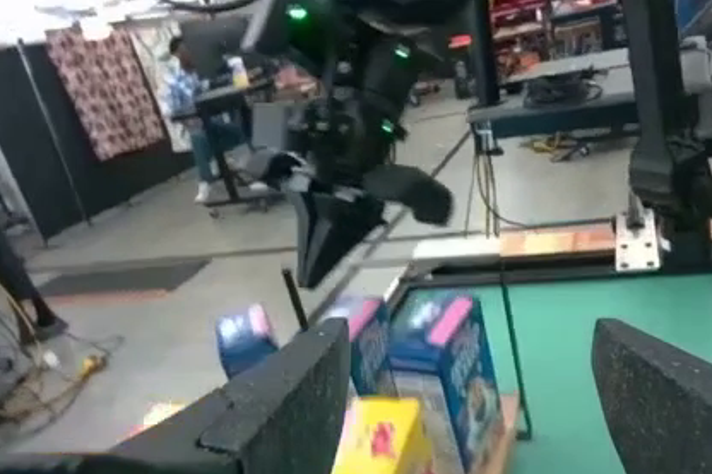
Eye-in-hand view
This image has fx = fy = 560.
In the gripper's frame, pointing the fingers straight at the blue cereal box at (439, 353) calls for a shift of 0.1 cm to the left and 12.7 cm down.
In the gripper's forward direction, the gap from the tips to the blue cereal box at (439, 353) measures 20.6 cm.
